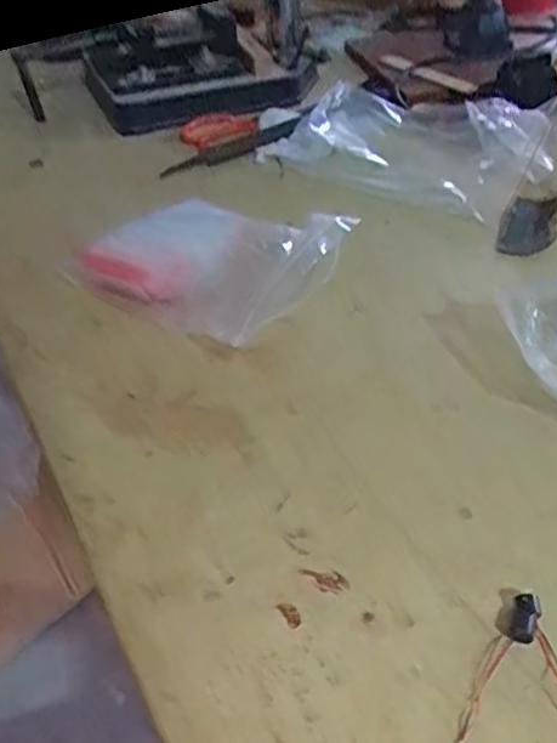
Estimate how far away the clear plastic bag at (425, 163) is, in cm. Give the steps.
Edges: (260, 148), (550, 173)
Physical size ≈ 29.3 cm
Apparent size = √((550 - 260)² + (173 - 148)²) = 291 px
Focal length ≈ 730 px
Depth = focal length · physical size / apparent size = 730 · 29.3 / 291 = 73.5 cm
